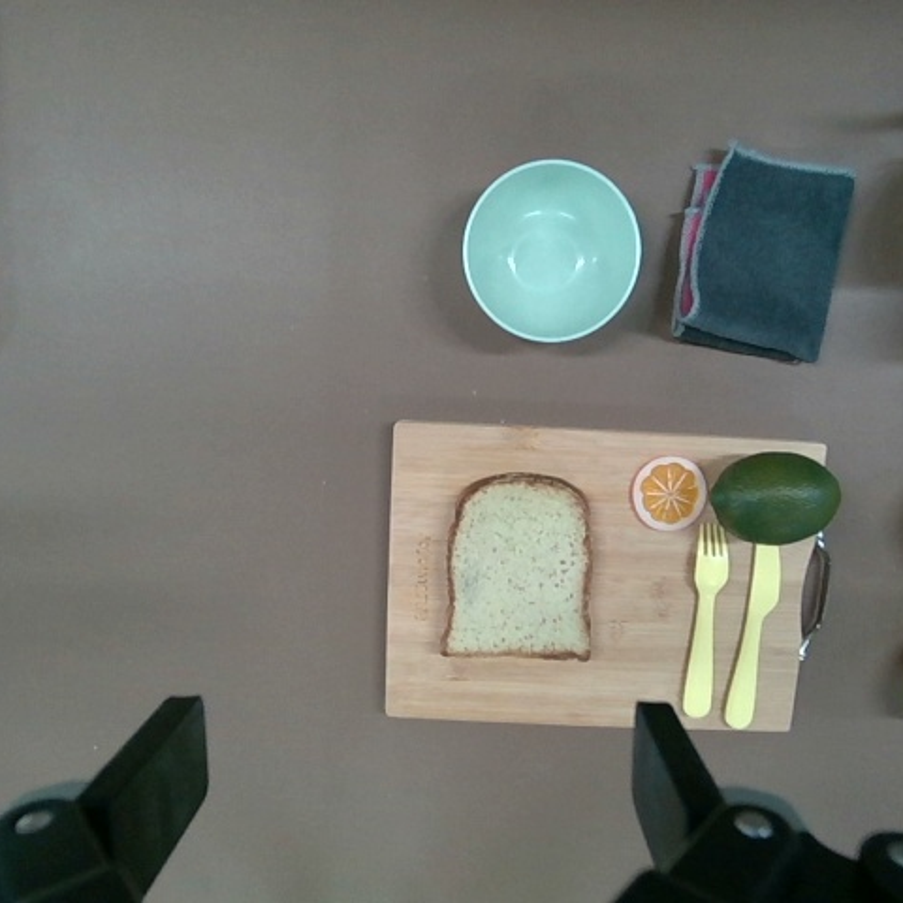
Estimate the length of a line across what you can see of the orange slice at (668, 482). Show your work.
Physical size ~ 5.6 cm
Endpoints: (668, 456), (668, 529)
Apparent size = 529 - 456 = 73 px
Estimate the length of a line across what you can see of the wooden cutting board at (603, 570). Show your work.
Physical size ~ 23.6 cm
Endpoints: (596, 724), (610, 431)
Apparent size = sqrt((610 - 596)**2 + (724 - 431)**2) = 293 px
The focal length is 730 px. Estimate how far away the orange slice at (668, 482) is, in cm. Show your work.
Depth = focal length * physical size / apparent size = 730 * 5.6 / 73 = 56.0 cm
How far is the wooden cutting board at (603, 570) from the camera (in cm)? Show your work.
Depth = focal length * physical size / apparent size = 730 * 23.6 / 293 = 58.8 cm
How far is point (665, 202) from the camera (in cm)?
53.4
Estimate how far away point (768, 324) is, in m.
0.523
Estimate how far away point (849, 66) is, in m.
0.520
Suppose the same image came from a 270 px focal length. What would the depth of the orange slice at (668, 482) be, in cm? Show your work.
Depth = focal length * physical size / apparent size = 270 * 5.6 / 73 = 20.7 cm
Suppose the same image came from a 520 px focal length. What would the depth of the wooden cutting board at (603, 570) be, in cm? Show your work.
Depth = focal length * physical size / apparent size = 520 * 23.6 / 293 = 41.9 cm
